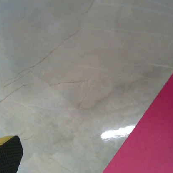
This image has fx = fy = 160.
**Question:** Report the depth value at the point at (107, 41). Report lengths in mm.
**Answer:** about 82 mm

**Question:** The point at (48, 47) is how far from the camera, in mm?
**Answer:** about 96 mm

**Question:** how far apart the point at (22, 136) and the point at (59, 147)
Report lengths in mm.
**Answer:** about 35 mm

**Question:** Is the point at (136, 121) farther from the camera than the point at (44, 140)? Reply YES or NO.
**Answer:** NO

**Question:** Is the point at (59, 147) nearer to the point the photo was taken from than the point at (116, 44)? Reply YES or NO.
**Answer:** NO

